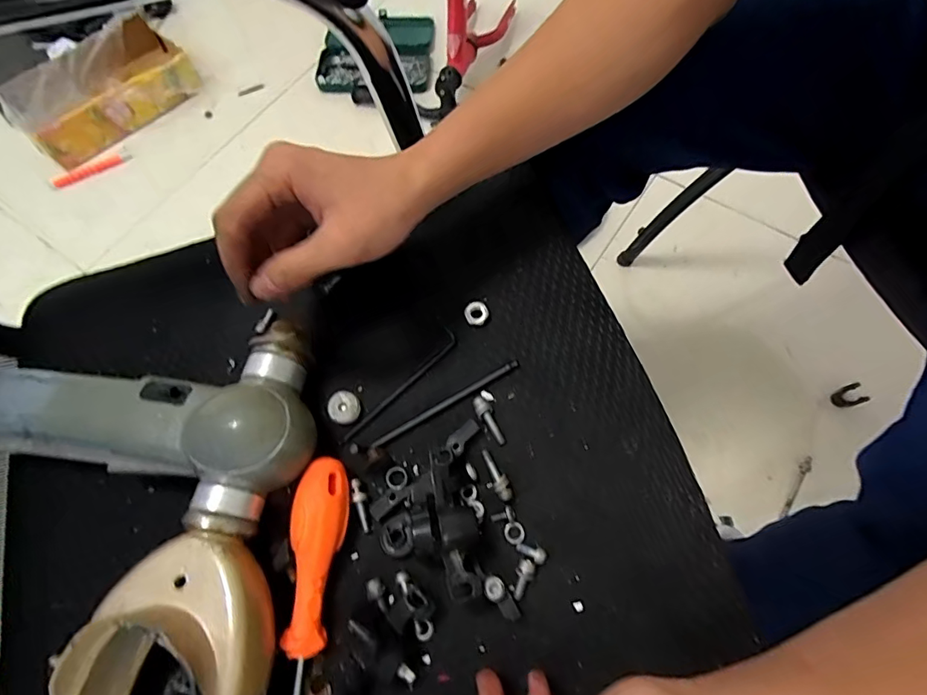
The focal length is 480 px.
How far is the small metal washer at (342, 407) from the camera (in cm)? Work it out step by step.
Edges: (343, 389), (343, 425)
Physical size ≈ 2.4 cm
Size in pixels = 425 - 389 = 36 px
Depth = focal length × physical size / size in pixels = 480 × 2.4 / 36 = 32.0 cm
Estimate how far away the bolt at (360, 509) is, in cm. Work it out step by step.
Edges: (356, 478), (364, 534)
Physical size ≈ 3.6 cm
Size in pixels = √((364 - 356)² + (534 - 478)²) = 57 px
Depth = focal length × physical size / size in pixels = 480 × 3.6 / 57 = 30.3 cm
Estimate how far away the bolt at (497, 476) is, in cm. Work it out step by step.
Edges: (482, 451), (510, 500)
Physical size ≈ 3.6 cm
Size in pixels = √((510 - 482)² + (500 - 451)²) = 56 px
Depth = focal length × physical size / size in pixels = 480 × 3.6 / 56 = 30.9 cm
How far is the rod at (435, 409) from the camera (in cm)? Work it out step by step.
Edges: (370, 448), (519, 363)
Physical size ≈ 11.5 cm
Size in pixels = √((519 - 370)² + (448 - 363)²) = 172 px
Depth = focal length × physical size / size in pixels = 480 × 11.5 / 172 = 32.1 cm
